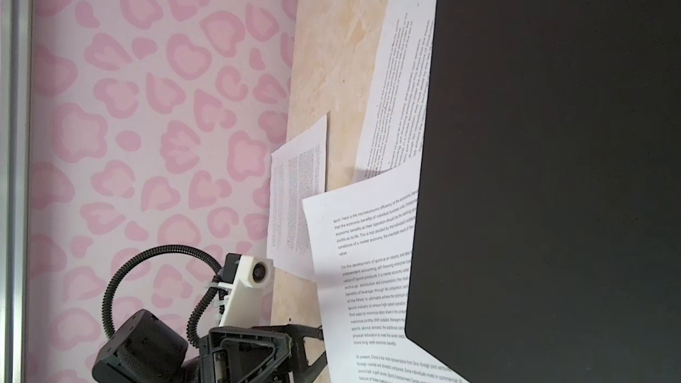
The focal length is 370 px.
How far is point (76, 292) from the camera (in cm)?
62.5
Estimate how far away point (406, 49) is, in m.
0.32
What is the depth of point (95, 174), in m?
0.61
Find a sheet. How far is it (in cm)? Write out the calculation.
Pixel: (300, 158)
Edges: (292, 273), (300, 134)
Span in pixels = √((300 − 292)² + (273 − 134)²) = 139 px
Actual span ≈ 20.8 cm
Distance = focal length × actual span ÷ span in pixels = 370 × 20.8 ÷ 139 = 55.4 cm
